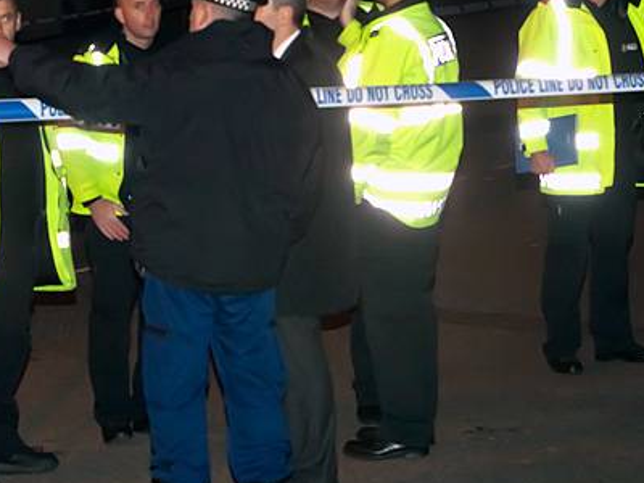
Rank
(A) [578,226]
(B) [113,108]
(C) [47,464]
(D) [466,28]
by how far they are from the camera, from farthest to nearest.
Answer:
(D) [466,28]
(A) [578,226]
(C) [47,464]
(B) [113,108]

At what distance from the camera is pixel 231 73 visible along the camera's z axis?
843 cm

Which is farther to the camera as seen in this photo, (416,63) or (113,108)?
(416,63)

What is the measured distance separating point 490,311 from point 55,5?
18.8 metres

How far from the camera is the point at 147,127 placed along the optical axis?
27.9 ft

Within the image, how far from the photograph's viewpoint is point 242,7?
8.49 metres

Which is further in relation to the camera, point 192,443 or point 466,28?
point 466,28

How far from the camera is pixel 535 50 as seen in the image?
11.7 metres

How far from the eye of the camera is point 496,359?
40.2 ft

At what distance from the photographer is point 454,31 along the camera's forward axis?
26.3 metres

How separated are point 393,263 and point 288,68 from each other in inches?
62.9

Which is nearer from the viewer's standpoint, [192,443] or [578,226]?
[192,443]

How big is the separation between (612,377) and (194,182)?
377cm

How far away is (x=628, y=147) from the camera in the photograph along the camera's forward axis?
39.5ft

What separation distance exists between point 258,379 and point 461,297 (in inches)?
204

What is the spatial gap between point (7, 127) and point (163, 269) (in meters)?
1.38

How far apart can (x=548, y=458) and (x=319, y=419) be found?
1.17 meters

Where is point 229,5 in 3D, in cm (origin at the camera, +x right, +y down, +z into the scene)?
(-28, -70, 847)

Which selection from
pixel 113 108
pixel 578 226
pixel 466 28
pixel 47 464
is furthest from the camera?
pixel 466 28

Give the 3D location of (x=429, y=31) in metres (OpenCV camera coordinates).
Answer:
(0.38, -0.75, 10.11)

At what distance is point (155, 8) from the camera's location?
1047 centimetres

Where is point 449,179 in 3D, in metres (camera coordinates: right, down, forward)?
(0.46, -0.22, 10.25)

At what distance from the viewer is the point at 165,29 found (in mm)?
10908
